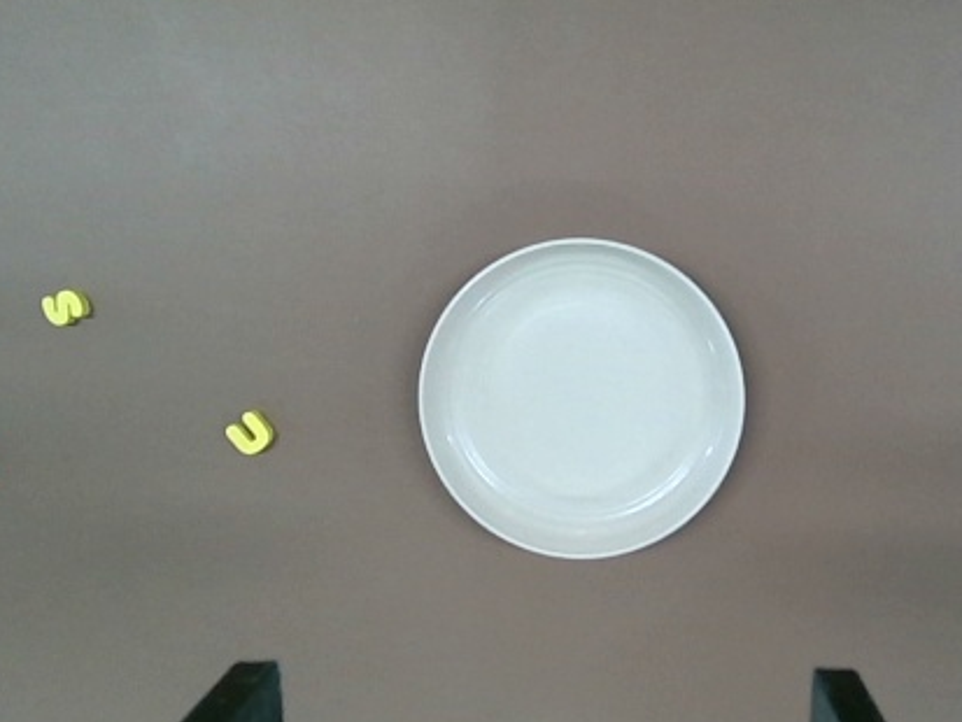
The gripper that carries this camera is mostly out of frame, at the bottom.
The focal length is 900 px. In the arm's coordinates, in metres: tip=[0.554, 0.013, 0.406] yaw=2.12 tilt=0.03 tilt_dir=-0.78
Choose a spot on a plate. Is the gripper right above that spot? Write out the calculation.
Plate: at (578, 401)
Going straight down, the gripper lands at: (609, 375)
Offset right in the image ≈ -0.019 m
Offset up in the image ≈ -0.016 m
Image right, in the arm's axes = (cos(yaw), sin(yaw)) = (cos(2.12), sin(2.12)) = (-0.522, 0.853)
Image up, in the arm's axes = (-sin(yaw), cos(yaw)) = (-0.853, -0.522)
Move = offset right · image right + offset up · image up = -0.019 · (-0.522, 0.853) + (-0.016) · (-0.853, -0.522) = (0.024, -0.008) m
Target = tip + move = (0.554, 0.013) + (0.024, -0.008) = (0.578, 0.005) m
Distance to move = √(0.024² + (-0.008)²) = 0.025 m
Lined up (within 0.02 m)? 0.025 ≥ 0.02, so no
